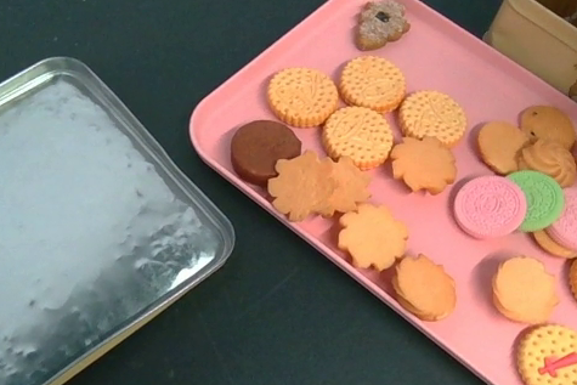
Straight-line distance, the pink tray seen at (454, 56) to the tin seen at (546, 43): 6.4 cm.
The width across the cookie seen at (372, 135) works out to 4.7 cm.
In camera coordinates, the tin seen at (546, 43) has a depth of 37.1 cm.
